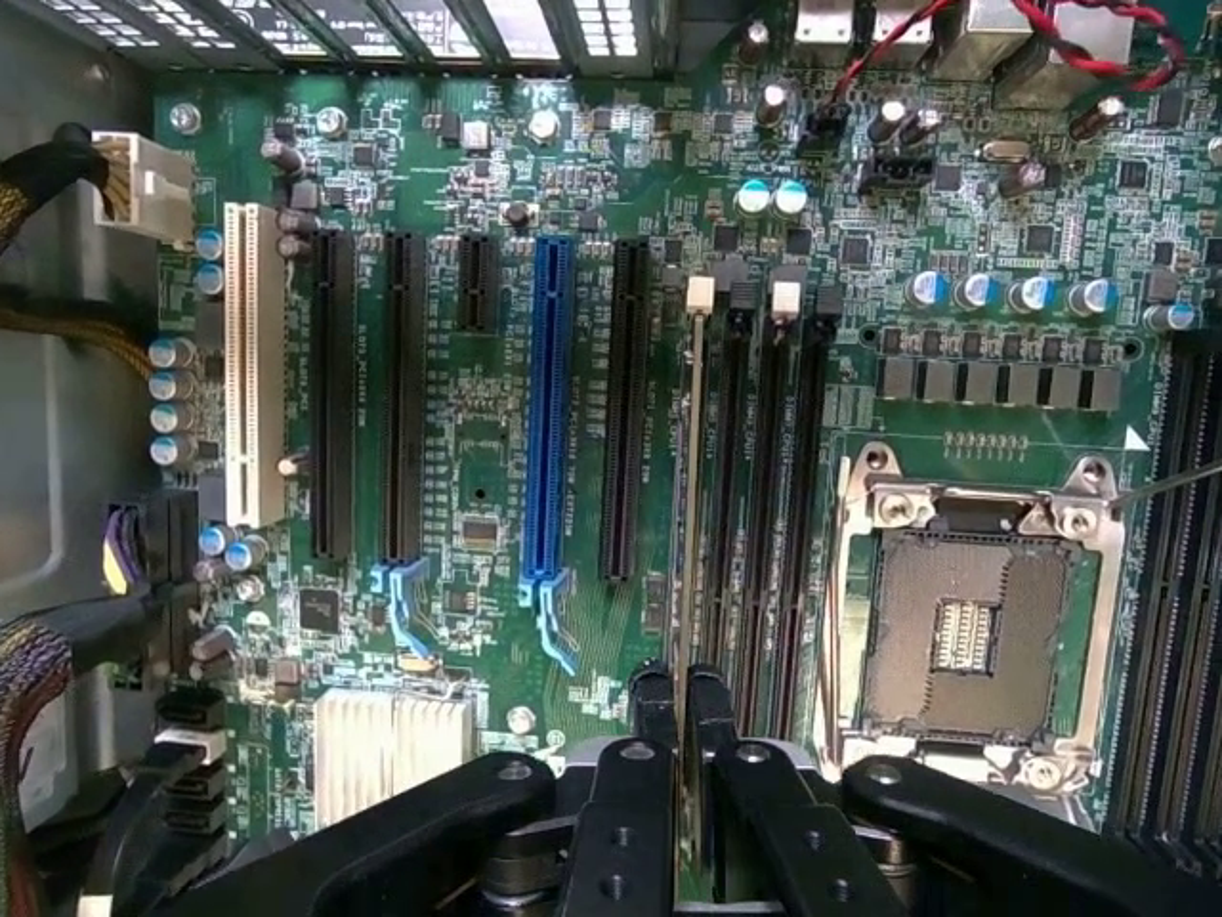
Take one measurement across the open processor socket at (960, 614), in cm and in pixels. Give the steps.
True size: about 7.6 cm
Edges: (827, 601), (1112, 630)
Size in the image = sqrt((1112 - 827)^2 + (630 - 601)^2) = 286 px
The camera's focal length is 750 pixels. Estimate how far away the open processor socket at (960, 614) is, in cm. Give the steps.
Depth = focal length * true size / size in the image = 750 * 7.6 / 286 = 19.9 cm
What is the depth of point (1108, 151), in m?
0.19
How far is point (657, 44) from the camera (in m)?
0.18
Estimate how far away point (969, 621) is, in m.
0.20
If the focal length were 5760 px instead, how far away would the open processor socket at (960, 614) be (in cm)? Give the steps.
Depth = focal length * true size / size in the image = 5760 * 7.6 / 286 = 153.1 cm
